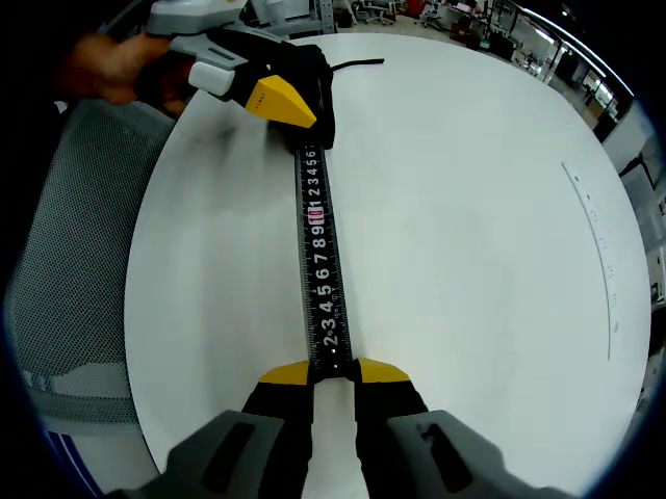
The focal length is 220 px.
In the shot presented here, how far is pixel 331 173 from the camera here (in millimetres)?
166

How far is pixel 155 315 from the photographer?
5.44 inches

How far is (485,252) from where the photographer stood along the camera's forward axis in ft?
0.456

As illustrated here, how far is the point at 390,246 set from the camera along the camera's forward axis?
0.145 meters

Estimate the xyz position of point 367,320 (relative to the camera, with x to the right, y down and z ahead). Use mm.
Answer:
(19, 39, 131)

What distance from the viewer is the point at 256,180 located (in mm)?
169

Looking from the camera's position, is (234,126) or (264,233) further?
(234,126)

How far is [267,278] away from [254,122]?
0.178 meters

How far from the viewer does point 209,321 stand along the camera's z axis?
0.136 m

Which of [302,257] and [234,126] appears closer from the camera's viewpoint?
[302,257]

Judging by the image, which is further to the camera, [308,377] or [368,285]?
[368,285]

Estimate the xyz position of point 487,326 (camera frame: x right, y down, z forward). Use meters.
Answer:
(0.107, 0.049, 0.123)

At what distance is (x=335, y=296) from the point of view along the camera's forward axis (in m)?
0.121

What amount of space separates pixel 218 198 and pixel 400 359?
18.9 cm

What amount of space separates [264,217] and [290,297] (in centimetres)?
6.4

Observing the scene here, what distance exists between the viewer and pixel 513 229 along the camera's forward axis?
14.3 centimetres

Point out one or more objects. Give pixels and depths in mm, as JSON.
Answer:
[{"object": "exposed blade", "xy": [321, 270], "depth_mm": 126}]

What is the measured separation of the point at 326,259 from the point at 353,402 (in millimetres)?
92
